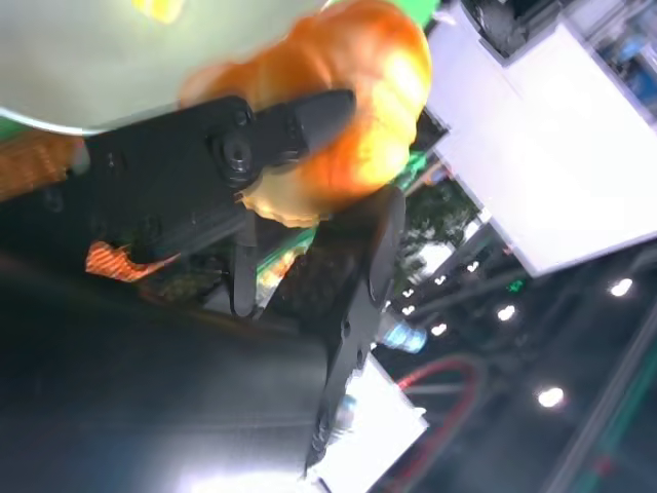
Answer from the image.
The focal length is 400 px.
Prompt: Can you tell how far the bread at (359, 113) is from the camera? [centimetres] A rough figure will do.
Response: 11 cm

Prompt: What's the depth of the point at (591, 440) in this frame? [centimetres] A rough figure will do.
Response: 258 cm

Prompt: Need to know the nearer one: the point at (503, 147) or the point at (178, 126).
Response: the point at (178, 126)

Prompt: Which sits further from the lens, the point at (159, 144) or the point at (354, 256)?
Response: the point at (354, 256)

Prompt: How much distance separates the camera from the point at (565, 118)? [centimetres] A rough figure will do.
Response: 196 cm

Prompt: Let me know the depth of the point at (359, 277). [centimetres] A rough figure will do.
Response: 10 cm

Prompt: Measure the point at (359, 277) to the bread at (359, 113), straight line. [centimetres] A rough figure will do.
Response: 4 cm

